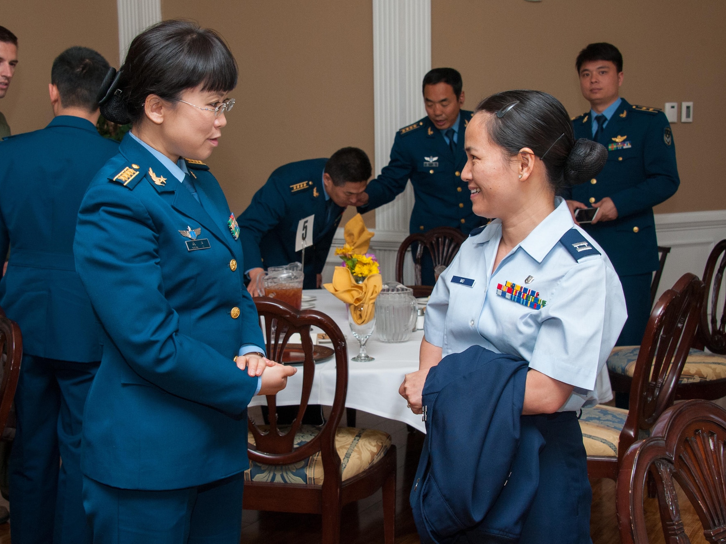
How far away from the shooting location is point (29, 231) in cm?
206

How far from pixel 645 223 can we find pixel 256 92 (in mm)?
2619

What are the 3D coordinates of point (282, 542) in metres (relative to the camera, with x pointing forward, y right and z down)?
(2.38, -0.27, 0.93)

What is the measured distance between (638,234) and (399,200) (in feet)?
4.98

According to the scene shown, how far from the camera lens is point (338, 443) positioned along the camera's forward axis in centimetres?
202

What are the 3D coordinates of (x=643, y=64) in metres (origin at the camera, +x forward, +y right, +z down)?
(4.33, 1.74, -1.29)

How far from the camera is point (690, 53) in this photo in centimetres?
443

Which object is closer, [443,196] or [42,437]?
[42,437]

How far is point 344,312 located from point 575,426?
4.51ft

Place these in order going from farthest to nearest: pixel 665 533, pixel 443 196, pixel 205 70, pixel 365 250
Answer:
pixel 443 196 > pixel 365 250 > pixel 205 70 > pixel 665 533

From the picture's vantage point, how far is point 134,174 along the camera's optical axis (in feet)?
3.72

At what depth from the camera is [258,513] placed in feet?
8.64

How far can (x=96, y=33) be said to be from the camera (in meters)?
4.68

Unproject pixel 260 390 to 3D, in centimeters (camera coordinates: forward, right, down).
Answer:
(122, -18, 21)

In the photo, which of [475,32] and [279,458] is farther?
[475,32]

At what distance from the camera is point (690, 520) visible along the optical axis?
94.9 inches

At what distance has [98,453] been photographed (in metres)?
1.16

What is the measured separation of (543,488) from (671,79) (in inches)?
155

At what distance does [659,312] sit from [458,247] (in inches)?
66.0

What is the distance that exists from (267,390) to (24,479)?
132 cm

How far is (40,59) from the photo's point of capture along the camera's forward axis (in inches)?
167

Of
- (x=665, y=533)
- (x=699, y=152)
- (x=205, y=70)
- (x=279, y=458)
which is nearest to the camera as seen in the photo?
(x=665, y=533)

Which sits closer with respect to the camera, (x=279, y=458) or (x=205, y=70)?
(x=205, y=70)
